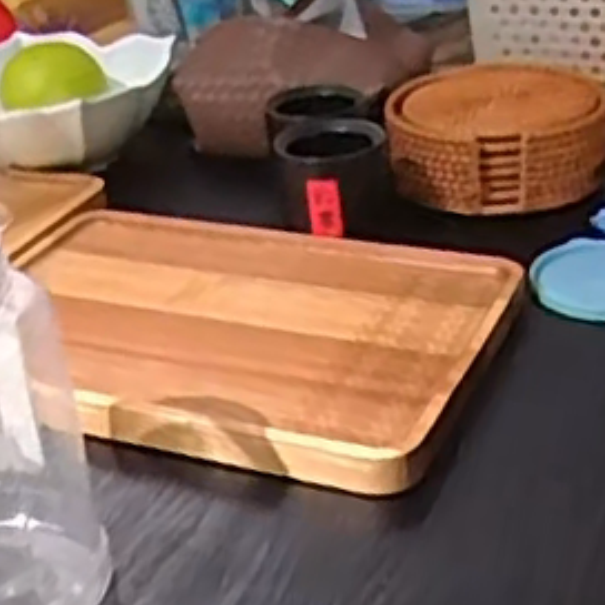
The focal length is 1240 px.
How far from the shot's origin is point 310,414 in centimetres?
58.4

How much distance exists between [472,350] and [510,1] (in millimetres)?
374

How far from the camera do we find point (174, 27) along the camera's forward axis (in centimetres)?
96.3

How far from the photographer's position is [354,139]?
74.5cm

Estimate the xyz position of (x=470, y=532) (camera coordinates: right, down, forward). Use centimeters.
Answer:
(7.0, 9.5, 52.1)

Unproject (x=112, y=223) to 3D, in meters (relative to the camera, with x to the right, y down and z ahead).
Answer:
(-0.119, -0.050, 0.773)

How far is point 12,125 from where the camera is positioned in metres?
0.828

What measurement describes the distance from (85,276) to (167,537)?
9.58 inches

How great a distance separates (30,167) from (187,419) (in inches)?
13.87

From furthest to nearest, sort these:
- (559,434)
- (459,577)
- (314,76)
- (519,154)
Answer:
(314,76)
(519,154)
(559,434)
(459,577)

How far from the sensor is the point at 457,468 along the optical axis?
55.6cm

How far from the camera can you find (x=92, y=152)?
874mm

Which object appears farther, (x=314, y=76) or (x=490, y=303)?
(x=314, y=76)

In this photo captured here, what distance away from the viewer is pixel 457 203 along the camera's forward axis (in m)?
0.772

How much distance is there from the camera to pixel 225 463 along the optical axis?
573mm

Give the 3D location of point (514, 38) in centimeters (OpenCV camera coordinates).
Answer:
(15.7, -19.5, 90.5)

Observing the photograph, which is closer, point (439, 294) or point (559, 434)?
point (559, 434)

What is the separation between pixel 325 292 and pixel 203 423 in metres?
0.145

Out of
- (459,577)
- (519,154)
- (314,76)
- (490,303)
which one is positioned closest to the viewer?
(459,577)

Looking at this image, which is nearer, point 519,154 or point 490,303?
point 490,303

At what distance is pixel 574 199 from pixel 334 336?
0.702 feet

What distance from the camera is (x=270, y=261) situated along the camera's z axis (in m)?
0.718

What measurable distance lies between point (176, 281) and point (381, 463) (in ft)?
0.743
